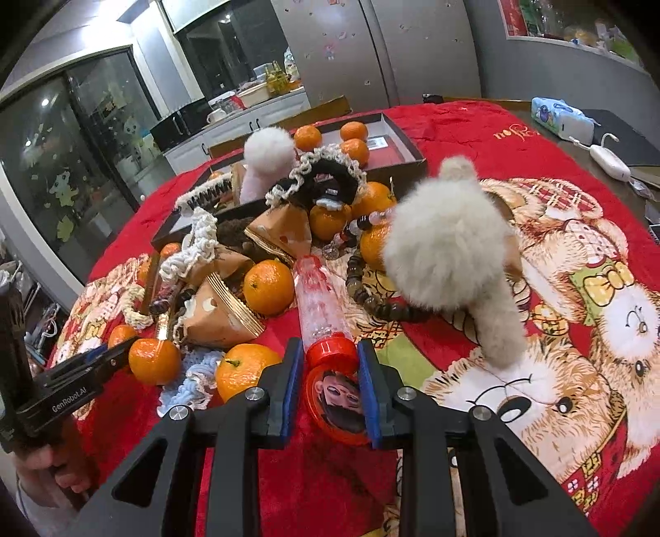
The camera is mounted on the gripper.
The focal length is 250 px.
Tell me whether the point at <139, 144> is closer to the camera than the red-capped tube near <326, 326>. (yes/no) no
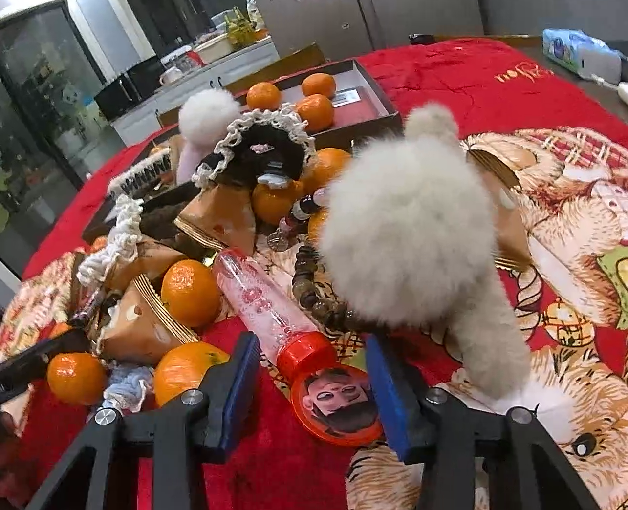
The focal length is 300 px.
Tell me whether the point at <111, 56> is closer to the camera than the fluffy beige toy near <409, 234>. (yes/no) no
